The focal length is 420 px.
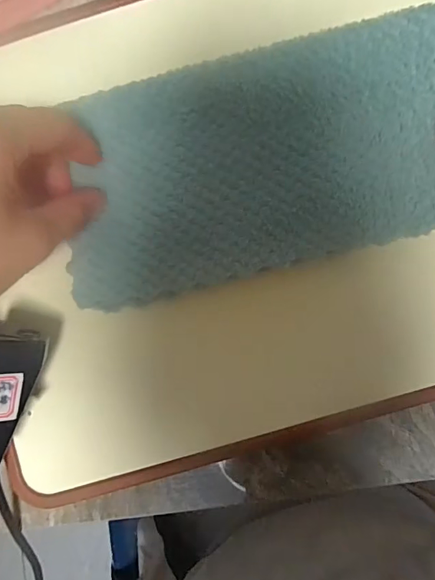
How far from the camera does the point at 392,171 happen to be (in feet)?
0.715

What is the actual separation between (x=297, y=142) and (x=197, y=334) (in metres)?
0.116

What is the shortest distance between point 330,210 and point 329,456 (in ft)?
0.462

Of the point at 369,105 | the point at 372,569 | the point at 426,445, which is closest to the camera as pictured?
the point at 369,105

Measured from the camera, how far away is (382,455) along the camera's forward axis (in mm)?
243

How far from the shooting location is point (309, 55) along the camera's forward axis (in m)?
0.220

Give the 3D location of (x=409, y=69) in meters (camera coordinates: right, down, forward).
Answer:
(0.102, -0.117, 0.219)

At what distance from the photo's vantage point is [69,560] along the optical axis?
1033 mm

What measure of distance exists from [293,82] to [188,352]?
15.6 cm

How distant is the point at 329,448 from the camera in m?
0.243

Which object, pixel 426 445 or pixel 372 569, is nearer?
pixel 426 445

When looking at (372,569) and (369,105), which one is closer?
(369,105)

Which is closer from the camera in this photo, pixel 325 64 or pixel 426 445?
pixel 325 64

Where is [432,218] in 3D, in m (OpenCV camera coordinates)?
(0.112, -0.038, 0.217)

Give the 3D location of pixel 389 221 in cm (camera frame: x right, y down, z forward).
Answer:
(9.0, -3.6, 21.8)

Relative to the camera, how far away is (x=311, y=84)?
219mm

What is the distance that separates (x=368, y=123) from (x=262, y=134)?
55 mm

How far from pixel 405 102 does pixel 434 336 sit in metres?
0.126

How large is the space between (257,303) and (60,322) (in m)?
0.111

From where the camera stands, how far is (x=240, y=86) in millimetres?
221

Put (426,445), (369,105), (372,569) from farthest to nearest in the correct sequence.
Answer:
(372,569) > (426,445) > (369,105)

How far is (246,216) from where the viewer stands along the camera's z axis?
222mm

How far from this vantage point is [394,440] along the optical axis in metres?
0.243
